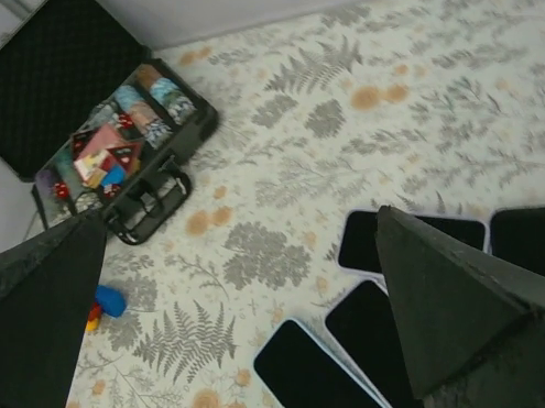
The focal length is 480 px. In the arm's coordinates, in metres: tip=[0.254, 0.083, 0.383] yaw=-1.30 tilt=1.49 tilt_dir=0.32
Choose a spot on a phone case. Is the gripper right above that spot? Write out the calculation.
Phone case: pixel (291, 320)
Spot straight below the gripper: (465, 388)
Offset right in the image ≈ -0.160 m
Offset up in the image ≈ 0.080 m
Image right, in the arm's axes = (cos(yaw), sin(yaw)) = (cos(-1.30), sin(-1.30)) = (0.267, -0.964)
Image up, in the arm's axes = (-sin(yaw), cos(yaw)) = (0.964, 0.267)
Move = offset right · image right + offset up · image up = -0.160 · (0.267, -0.964) + 0.080 · (0.964, 0.267) = (0.034, 0.176) m
Target = tip + move = (0.254, 0.083) + (0.034, 0.176) = (0.288, 0.259) m
Length of the move = √(0.034² + 0.176²) = 0.179 m
Lined up (within 0.02 m)? 0.179 ≥ 0.02, so no
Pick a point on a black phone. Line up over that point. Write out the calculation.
Black phone: pixel (537, 234)
Spot straight below the gripper: (465, 388)
Offset right in the image ≈ 0.096 m
Offset up in the image ≈ 0.121 m
Image right, in the arm's axes = (cos(yaw), sin(yaw)) = (cos(-1.30), sin(-1.30)) = (0.267, -0.964)
Image up, in the arm's axes = (-sin(yaw), cos(yaw)) = (0.964, 0.267)
Move = offset right · image right + offset up · image up = 0.096 · (0.267, -0.964) + 0.121 · (0.964, 0.267) = (0.142, -0.060) m
Target = tip + move = (0.254, 0.083) + (0.142, -0.060) = (0.396, 0.023) m
Length of the move = √(0.142² + (-0.060)²) = 0.154 m
Lined up to begin with (within 0.02 m)? 0.154 ≥ 0.02, so no
